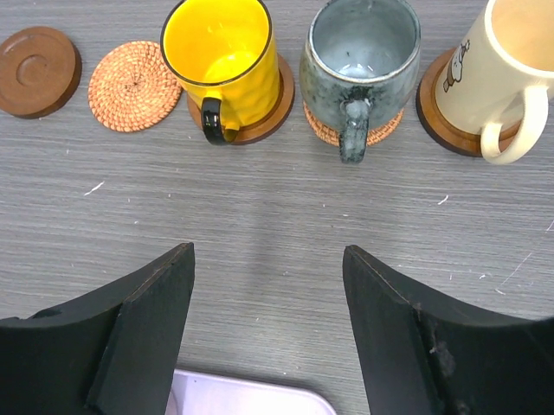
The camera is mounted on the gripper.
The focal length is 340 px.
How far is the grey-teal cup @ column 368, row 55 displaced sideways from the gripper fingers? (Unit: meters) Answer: 0.083 m to the right to line up with the grey-teal cup @ column 368, row 55.
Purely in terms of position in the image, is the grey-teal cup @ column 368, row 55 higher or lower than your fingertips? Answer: The grey-teal cup @ column 368, row 55 is higher in the image.
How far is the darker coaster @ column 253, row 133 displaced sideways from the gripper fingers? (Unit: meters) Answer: 0.016 m to the left to line up with the darker coaster @ column 253, row 133.
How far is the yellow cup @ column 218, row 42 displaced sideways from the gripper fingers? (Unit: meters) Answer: 0.049 m to the left to line up with the yellow cup @ column 218, row 42.
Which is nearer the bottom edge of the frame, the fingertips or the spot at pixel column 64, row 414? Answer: The spot at pixel column 64, row 414 is closer to the bottom edge than the fingertips.
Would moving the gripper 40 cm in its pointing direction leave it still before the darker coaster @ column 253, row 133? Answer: No
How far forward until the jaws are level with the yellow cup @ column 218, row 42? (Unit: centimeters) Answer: About 24.4 cm, forward only.
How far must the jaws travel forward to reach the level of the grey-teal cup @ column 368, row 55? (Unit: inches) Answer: That'd be 7.9 in.
